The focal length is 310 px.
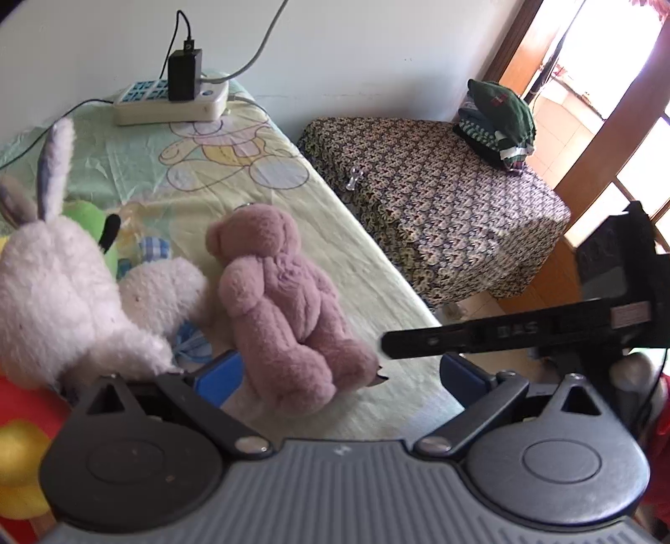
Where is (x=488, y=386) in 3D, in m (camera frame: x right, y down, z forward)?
(0.048, 0.036, 0.094)

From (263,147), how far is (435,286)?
347mm

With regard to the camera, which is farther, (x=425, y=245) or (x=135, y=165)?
(x=425, y=245)

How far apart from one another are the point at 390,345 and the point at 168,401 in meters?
0.124

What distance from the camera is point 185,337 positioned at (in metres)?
0.160

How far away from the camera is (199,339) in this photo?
16.3 centimetres

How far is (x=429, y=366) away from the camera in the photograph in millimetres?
246

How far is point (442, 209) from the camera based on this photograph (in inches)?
23.20

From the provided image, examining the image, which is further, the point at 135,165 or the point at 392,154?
the point at 392,154

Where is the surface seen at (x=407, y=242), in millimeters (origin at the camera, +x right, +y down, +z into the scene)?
(100, -59, 509)

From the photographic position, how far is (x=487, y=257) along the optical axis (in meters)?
0.566

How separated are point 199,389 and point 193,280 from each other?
93 mm

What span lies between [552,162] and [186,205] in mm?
2306

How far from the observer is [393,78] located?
28.26 inches

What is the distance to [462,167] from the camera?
72.4 cm

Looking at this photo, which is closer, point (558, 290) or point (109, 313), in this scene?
point (109, 313)

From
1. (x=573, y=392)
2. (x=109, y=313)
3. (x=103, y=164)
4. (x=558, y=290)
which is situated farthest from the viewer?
(x=558, y=290)

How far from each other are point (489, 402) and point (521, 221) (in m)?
0.741

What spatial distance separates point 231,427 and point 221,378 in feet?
0.168

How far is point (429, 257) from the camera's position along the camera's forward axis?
1.638 feet

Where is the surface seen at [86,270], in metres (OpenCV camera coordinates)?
(-0.099, -0.003, 0.088)

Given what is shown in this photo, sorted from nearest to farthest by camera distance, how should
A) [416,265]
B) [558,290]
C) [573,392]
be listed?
[573,392]
[416,265]
[558,290]

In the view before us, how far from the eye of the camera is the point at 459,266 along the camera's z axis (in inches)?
20.07
